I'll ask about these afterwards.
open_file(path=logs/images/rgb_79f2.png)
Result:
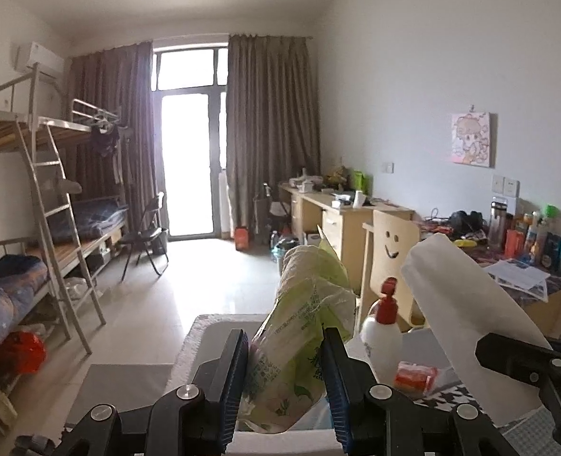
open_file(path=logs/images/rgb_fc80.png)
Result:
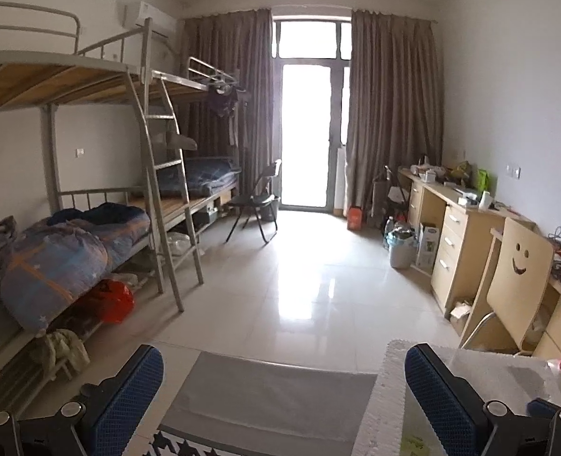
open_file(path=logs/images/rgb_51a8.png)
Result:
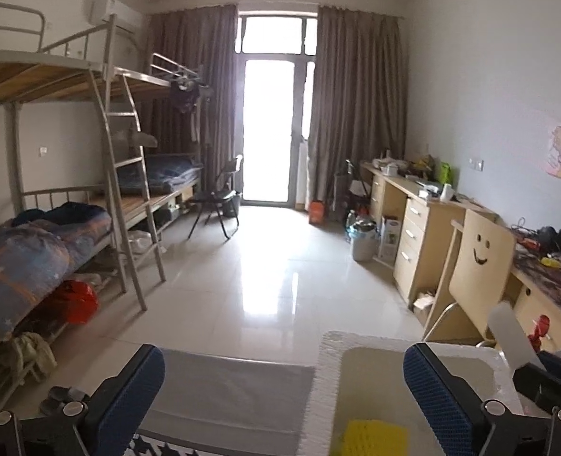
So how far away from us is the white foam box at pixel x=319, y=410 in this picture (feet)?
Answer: From the look of it, the white foam box at pixel x=319, y=410 is 0.5 ft from the camera.
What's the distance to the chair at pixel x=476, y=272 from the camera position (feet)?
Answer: The estimated depth of the chair at pixel x=476, y=272 from the camera is 3.2 ft.
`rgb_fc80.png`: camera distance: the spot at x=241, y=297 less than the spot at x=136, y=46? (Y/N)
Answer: Y
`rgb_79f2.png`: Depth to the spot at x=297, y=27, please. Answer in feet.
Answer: From where the picture was taken, the spot at x=297, y=27 is about 10.8 ft away.
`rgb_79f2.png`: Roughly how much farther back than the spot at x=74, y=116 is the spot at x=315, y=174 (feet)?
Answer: The range offset of the spot at x=315, y=174 beyond the spot at x=74, y=116 is 6.1 ft.
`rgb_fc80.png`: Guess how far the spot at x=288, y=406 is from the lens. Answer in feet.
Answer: Seen from the camera, the spot at x=288, y=406 lies at a depth of 1.1 ft.
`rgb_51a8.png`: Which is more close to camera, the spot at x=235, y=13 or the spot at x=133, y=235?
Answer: Between the spot at x=235, y=13 and the spot at x=133, y=235, the one that comes first in depth is the spot at x=133, y=235.
